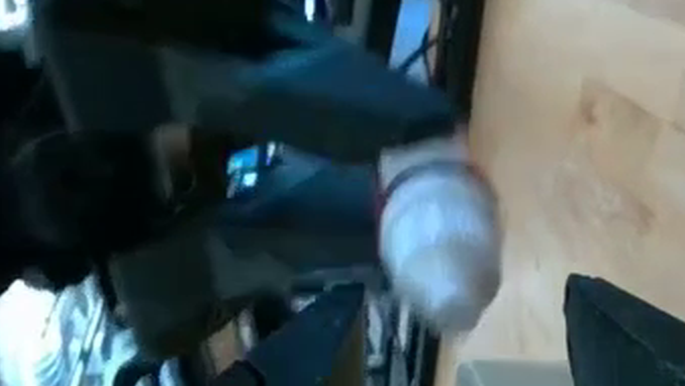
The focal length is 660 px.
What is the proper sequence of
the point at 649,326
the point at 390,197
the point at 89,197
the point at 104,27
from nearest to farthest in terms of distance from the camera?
the point at 649,326 → the point at 390,197 → the point at 104,27 → the point at 89,197

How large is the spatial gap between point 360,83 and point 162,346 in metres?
0.074

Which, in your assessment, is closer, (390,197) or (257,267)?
(390,197)

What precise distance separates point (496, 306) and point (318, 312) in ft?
1.663

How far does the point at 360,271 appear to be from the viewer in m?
0.132

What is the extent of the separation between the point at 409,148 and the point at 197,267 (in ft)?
0.194

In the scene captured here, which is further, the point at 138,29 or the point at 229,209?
the point at 229,209

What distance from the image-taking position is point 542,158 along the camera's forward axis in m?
0.470

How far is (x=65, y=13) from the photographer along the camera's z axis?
4.74 inches

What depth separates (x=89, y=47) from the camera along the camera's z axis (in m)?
0.123

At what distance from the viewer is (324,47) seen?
0.135 meters

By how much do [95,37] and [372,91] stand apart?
5.1 cm

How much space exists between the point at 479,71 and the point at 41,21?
517 mm

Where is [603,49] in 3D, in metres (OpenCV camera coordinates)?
(0.157, -0.086, 0.380)

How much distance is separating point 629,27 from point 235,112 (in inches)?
11.73

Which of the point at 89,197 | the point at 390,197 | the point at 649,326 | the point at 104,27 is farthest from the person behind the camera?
the point at 89,197

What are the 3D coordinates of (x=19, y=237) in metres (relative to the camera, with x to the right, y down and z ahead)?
(-0.071, 0.010, 0.152)

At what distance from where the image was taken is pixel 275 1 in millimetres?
155

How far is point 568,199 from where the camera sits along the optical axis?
16.85 inches

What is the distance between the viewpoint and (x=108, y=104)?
0.128 m

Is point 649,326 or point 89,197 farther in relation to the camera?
point 89,197

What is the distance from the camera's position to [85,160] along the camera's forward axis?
14.9 cm

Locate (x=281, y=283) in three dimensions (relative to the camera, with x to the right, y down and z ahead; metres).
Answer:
(-0.012, 0.019, 0.139)
